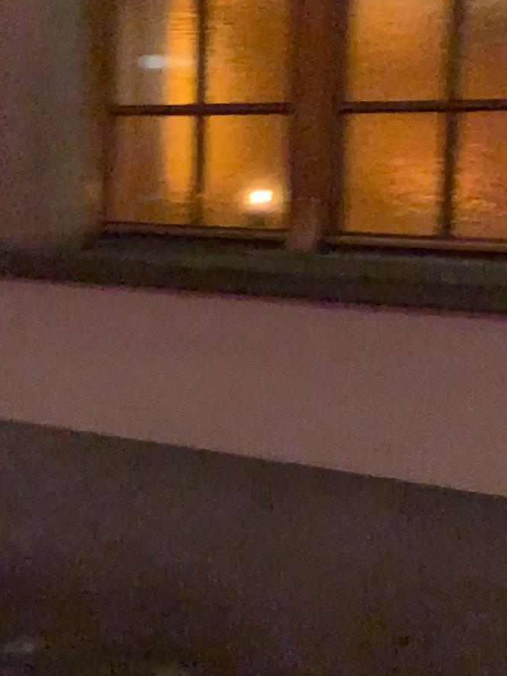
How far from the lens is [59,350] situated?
3.23 m

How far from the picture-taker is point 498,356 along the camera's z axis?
2629 mm

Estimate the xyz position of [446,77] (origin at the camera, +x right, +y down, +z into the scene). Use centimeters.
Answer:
(44, -60, 278)

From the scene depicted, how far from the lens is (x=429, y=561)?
2.75 metres

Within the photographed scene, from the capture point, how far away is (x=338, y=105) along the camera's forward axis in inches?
114

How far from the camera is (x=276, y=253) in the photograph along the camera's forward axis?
2971mm

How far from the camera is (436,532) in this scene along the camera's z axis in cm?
272

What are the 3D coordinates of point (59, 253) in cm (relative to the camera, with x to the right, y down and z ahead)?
(-52, -22, 320)

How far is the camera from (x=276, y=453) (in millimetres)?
2881

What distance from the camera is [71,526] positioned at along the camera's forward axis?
10.5 ft

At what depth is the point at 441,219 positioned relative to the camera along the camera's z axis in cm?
284
